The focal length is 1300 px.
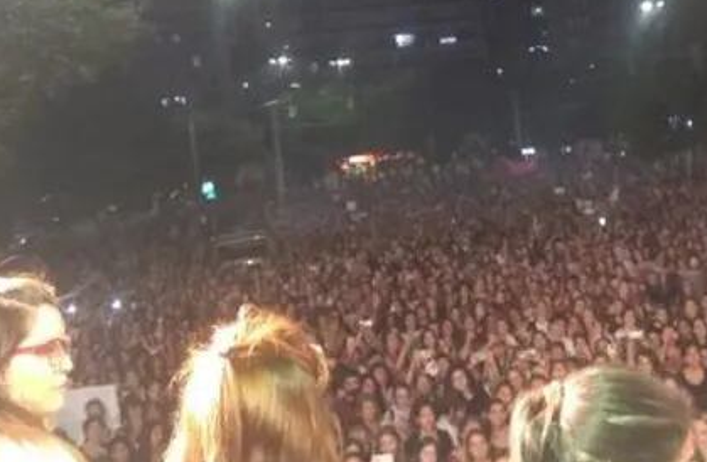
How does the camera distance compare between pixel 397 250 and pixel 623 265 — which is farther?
pixel 397 250

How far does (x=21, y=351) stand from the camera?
267 cm

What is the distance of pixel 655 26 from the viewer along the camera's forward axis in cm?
6025

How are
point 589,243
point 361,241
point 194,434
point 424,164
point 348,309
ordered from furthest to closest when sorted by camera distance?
point 424,164 → point 361,241 → point 589,243 → point 348,309 → point 194,434

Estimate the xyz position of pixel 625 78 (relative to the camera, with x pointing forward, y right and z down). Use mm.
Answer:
(65568, 13953, -7818)

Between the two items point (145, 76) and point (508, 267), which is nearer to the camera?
point (508, 267)

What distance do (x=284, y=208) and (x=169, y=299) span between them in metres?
27.7

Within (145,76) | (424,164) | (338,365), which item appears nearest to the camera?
(338,365)

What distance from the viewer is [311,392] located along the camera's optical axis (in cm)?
220

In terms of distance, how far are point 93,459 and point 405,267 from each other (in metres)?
10.5

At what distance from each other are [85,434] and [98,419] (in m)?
0.15

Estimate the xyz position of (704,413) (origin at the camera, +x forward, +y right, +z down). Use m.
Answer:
(7.87, 2.14, 1.12)

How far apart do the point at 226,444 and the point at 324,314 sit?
40.8 feet

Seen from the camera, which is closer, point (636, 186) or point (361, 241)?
point (361, 241)

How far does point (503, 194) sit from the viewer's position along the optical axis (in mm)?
38275

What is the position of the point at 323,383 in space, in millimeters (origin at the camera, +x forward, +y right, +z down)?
(2286, -48, 260)

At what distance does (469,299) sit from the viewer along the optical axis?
1406cm

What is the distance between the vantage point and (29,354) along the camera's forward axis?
268 centimetres

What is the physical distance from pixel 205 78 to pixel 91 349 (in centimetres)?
6693

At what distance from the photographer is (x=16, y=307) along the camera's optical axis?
271 cm

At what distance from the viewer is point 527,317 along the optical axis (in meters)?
12.3

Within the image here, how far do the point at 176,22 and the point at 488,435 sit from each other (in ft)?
247

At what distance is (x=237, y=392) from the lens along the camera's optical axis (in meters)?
2.16
